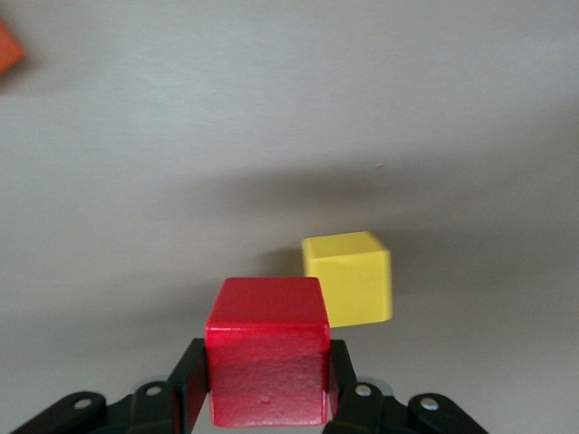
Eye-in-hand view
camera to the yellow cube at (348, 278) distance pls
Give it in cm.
22.3
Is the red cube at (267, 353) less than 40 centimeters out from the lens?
yep
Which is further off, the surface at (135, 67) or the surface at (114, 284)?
surface at (114, 284)
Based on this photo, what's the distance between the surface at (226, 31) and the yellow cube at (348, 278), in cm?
17.4
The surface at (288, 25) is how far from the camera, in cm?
23.0
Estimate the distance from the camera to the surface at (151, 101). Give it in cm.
23.7
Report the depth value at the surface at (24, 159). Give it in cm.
24.2
